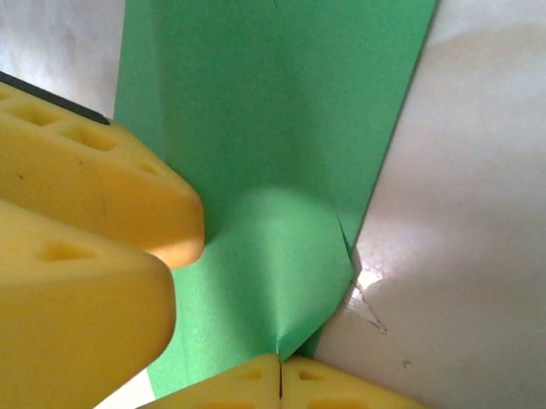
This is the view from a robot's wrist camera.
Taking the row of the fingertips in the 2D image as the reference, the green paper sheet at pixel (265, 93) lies above it.
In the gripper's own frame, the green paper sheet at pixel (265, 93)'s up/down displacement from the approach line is 6 centimetres up.
